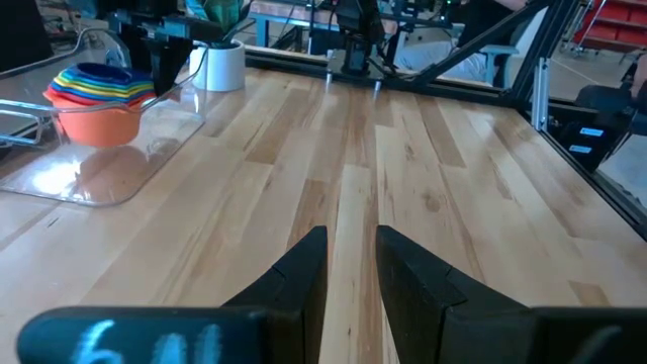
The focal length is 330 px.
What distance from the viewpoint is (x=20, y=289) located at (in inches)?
9.35

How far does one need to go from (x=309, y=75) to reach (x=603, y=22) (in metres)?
7.967

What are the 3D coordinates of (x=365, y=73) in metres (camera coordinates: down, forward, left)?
(-0.244, 0.716, -0.087)

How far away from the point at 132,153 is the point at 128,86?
8.5 cm

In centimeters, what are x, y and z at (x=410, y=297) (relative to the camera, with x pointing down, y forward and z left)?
(2.6, 7.5, -2.0)

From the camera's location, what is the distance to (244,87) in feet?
2.042

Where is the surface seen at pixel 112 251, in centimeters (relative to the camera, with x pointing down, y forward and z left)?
(5.7, 27.6, 18.1)

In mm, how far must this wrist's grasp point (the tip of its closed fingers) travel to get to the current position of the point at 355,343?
159

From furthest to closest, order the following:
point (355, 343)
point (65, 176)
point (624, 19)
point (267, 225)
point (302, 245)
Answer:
point (624, 19), point (65, 176), point (267, 225), point (355, 343), point (302, 245)

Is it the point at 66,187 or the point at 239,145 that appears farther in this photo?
the point at 239,145

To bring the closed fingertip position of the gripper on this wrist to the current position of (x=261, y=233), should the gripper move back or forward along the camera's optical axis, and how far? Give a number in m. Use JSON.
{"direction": "forward", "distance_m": 0.207}

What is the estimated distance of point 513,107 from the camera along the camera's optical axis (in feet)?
2.375

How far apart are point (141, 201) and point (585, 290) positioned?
17.31 inches

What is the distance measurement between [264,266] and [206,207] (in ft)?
0.323

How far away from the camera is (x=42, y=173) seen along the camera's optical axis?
1.133 ft

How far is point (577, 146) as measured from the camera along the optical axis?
738 mm

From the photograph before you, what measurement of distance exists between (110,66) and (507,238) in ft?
1.575

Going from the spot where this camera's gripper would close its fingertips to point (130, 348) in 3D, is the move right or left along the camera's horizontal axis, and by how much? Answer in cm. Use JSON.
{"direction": "left", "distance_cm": 3.2}

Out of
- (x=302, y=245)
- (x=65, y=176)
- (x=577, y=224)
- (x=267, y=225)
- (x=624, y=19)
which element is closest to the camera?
(x=302, y=245)

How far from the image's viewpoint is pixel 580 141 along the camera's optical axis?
2.402 feet

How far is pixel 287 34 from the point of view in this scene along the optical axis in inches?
76.56

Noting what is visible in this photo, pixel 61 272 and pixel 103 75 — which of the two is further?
pixel 103 75

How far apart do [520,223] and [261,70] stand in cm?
58.6

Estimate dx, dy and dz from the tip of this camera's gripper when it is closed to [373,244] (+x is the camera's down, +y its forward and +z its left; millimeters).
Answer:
(39, 212, -37)

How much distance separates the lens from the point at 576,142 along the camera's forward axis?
28.92 inches

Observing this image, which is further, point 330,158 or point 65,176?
point 330,158

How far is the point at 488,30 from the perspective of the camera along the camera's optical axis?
0.653 metres
